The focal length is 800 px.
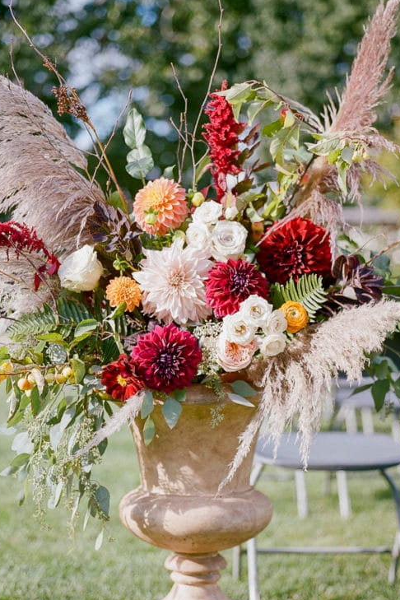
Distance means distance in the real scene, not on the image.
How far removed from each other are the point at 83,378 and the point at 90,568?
1744 mm

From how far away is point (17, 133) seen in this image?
2.07 meters

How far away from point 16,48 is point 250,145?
14348 millimetres

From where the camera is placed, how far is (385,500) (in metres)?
4.82

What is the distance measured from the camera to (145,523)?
2.15 metres

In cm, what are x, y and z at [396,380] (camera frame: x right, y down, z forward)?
(53, 22, 215)

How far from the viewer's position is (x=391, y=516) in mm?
4449

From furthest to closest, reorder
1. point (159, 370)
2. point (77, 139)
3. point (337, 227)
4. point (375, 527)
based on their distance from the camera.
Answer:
1. point (77, 139)
2. point (375, 527)
3. point (337, 227)
4. point (159, 370)

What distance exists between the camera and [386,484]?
17.2ft

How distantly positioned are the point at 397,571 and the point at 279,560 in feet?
1.77

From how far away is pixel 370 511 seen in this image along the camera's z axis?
4.53 metres

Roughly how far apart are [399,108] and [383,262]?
18.9 m

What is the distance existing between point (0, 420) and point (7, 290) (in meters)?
5.23

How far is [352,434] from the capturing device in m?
3.51

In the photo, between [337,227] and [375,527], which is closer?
[337,227]

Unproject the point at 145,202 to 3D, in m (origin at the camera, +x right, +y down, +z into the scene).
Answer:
(-0.14, -0.26, 2.10)

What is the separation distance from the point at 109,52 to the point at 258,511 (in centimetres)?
1655

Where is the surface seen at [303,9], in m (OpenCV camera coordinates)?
(2.33, -6.57, 18.29)

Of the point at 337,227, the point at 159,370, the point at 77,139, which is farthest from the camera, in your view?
the point at 77,139

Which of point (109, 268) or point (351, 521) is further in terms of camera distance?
point (351, 521)

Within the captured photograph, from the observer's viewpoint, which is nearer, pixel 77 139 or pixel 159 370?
pixel 159 370

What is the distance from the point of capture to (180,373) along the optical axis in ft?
6.21

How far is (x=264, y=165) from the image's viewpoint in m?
2.27
